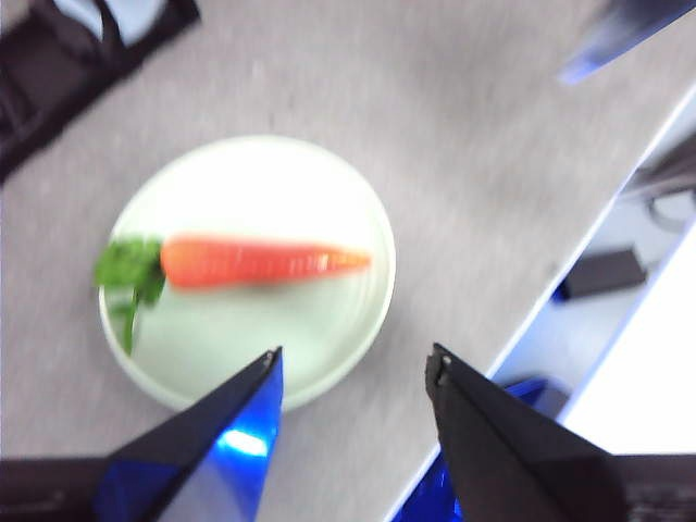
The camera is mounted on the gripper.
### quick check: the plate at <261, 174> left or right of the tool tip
left

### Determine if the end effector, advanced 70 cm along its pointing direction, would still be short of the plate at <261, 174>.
no

